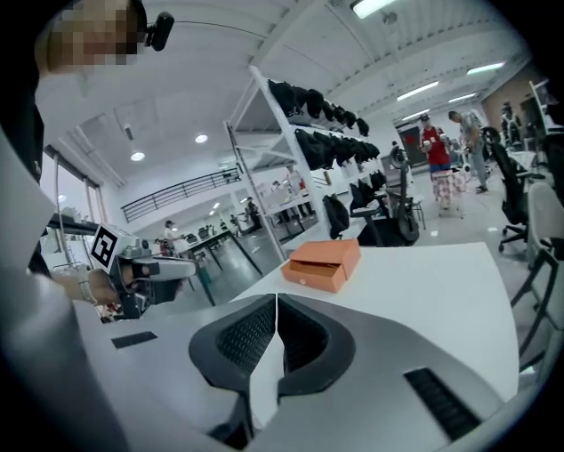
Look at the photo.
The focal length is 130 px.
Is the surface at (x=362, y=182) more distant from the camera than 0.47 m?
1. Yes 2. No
1
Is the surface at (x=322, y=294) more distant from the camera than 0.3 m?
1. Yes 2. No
1
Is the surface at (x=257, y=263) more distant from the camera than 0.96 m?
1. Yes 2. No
1
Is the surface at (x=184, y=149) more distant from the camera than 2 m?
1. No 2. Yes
2
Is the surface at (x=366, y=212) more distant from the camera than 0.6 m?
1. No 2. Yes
2
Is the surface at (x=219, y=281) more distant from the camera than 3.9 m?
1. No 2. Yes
1
